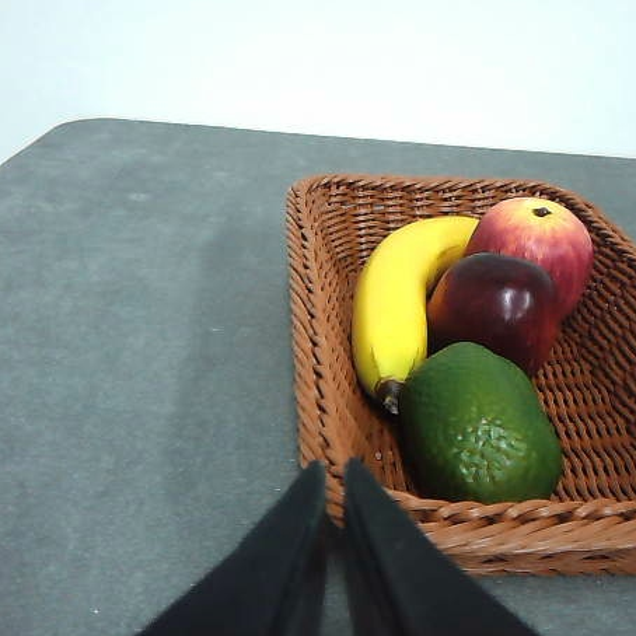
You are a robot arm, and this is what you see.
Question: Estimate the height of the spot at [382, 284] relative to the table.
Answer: 0.051 m

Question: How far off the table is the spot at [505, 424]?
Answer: 0.055 m

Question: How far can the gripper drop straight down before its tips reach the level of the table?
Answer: 0.118 m

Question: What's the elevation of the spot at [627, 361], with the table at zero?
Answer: 0.029 m

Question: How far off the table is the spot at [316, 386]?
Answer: 0.063 m

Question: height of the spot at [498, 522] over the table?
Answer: 0.057 m

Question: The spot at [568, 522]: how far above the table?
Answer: 0.059 m

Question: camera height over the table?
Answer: 0.209 m

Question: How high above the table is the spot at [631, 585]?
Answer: 0.000 m

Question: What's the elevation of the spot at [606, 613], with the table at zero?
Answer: 0.000 m

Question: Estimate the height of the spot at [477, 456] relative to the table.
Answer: 0.047 m

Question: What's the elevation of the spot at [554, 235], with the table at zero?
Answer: 0.075 m

